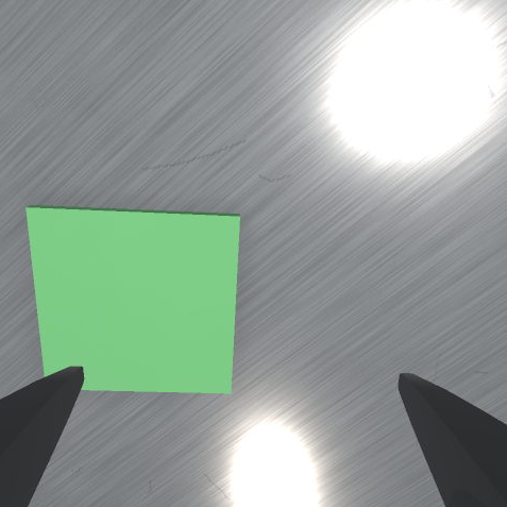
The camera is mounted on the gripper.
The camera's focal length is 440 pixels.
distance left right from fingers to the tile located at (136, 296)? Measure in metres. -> left by 0.039 metres
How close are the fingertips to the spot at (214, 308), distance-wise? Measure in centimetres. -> 4.1 centimetres
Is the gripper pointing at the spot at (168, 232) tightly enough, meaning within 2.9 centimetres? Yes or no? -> no
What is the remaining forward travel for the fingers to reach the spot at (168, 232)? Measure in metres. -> 0.039 metres
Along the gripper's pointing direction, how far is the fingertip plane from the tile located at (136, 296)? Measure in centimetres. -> 3.9 centimetres
